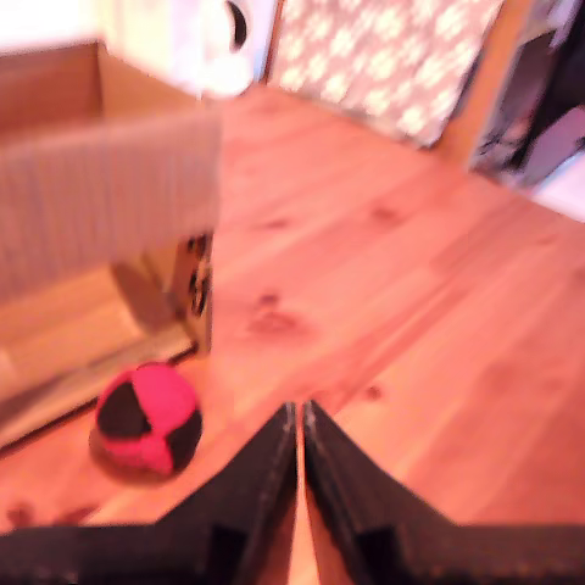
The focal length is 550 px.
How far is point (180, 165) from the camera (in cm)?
25.9
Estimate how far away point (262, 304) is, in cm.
41.0
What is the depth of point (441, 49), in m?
0.63
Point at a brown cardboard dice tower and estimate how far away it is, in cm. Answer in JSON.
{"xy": [51, 176], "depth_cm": 21.9}
